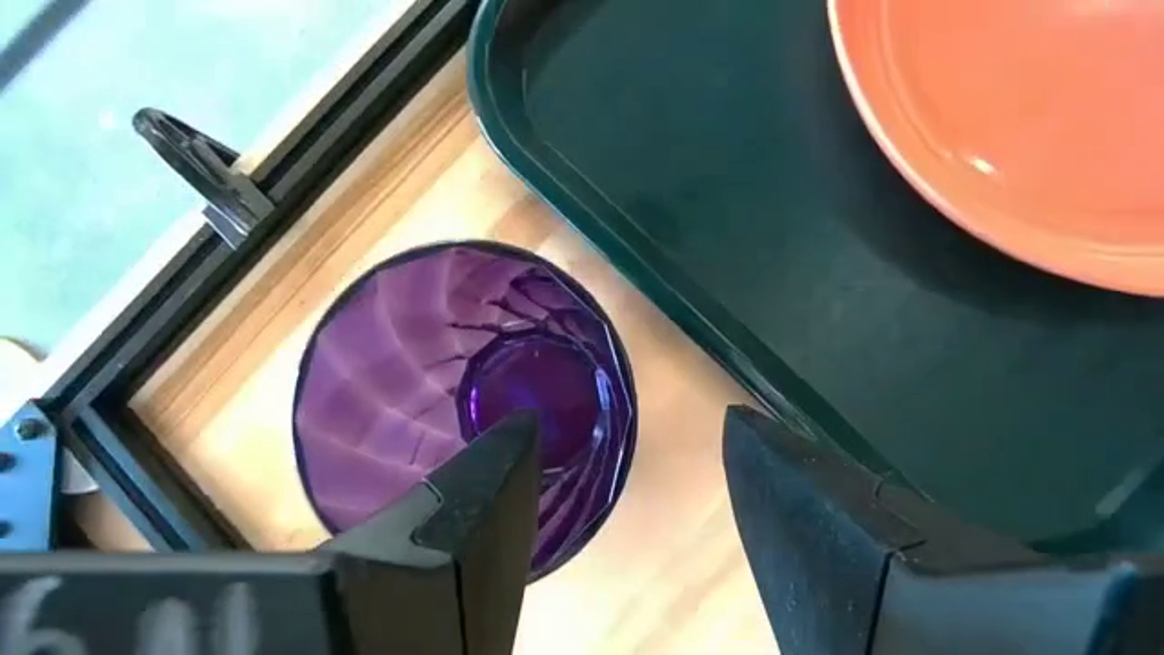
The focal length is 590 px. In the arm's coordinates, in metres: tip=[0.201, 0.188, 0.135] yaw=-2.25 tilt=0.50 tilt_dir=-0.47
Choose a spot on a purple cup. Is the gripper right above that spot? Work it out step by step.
Purple cup: pixel (462, 410)
Spot straight below the gripper: (651, 424)
Gap right in the image ≈ -0.048 m
Gap up in the image ≈ 0.005 m
Image right, in the arm's axes = (cos(yaw), sin(yaw)) = (cos(-2.25), sin(-2.25)) = (-0.628, -0.778)
Image up, in the arm's axes = (-sin(yaw), cos(yaw)) = (0.778, -0.628)
Move = gap right × image right + gap up × image up = -0.048 × (-0.628, -0.778) + 0.005 × (0.778, -0.628) = (0.034, 0.034) m
New position = tip + move = (0.201, 0.188) + (0.034, 0.034) = (0.235, 0.222) m
Distance to move = √(0.034² + 0.034²) = 0.048 m
Lined up (within 0.02 m)? 0.048 ≥ 0.02, so no
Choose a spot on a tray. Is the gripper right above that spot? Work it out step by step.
Tray: pixel (730, 312)
Spot straight below the gripper: (651, 424)
Gap right in the image ≈ 0.034 m
Gap up in the image ≈ 0.047 m
Image right, in the arm's axes = (cos(yaw), sin(yaw)) = (cos(-2.25), sin(-2.25)) = (-0.628, -0.778)
Image up, in the arm's axes = (-sin(yaw), cos(yaw)) = (0.778, -0.628)
Move = gap right × image right + gap up × image up = 0.034 × (-0.628, -0.778) + 0.047 × (0.778, -0.628) = (0.015, -0.056) m
New position = tip + move = (0.201, 0.188) + (0.015, -0.056) = (0.216, 0.132) m
Distance to move = √(0.015² + (-0.056)²) = 0.058 m
Lined up (within 0.02 m)? 0.058 ≥ 0.02, so no
